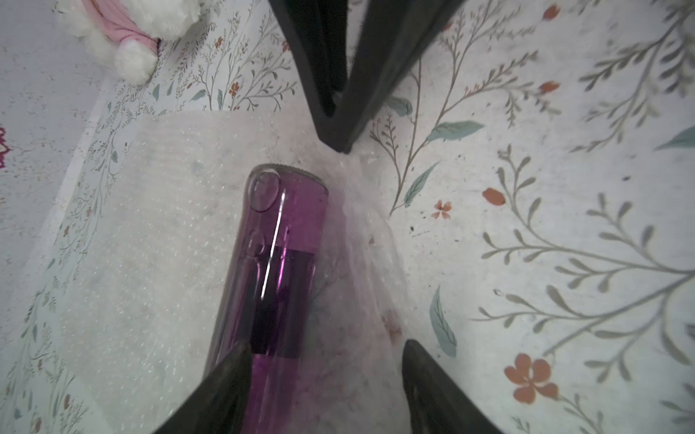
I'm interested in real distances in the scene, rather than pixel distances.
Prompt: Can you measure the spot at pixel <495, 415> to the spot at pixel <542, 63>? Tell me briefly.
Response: Around 162 millimetres.

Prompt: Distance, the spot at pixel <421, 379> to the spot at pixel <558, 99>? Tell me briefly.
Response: Approximately 140 millimetres.

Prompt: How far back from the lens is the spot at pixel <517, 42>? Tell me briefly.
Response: Roughly 134 millimetres from the viewpoint.

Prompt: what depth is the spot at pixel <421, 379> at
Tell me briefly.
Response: Maybe 76 millimetres.

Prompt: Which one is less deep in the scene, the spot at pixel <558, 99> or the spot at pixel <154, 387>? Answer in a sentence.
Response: Pretty sure it's the spot at pixel <558, 99>.

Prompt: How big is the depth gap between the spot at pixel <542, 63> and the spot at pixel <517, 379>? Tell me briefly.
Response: About 20 millimetres.

